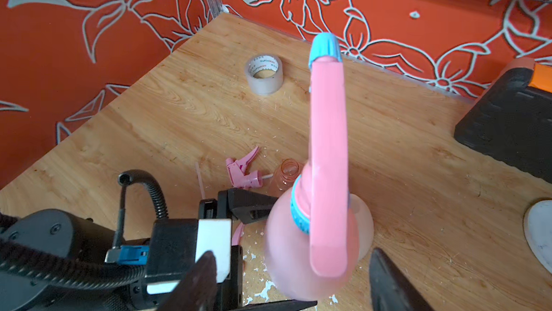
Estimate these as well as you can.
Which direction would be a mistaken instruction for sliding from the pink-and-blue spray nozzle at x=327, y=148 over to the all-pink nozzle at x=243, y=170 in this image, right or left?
right

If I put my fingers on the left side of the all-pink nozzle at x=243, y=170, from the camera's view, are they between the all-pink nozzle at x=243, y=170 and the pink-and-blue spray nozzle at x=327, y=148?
no

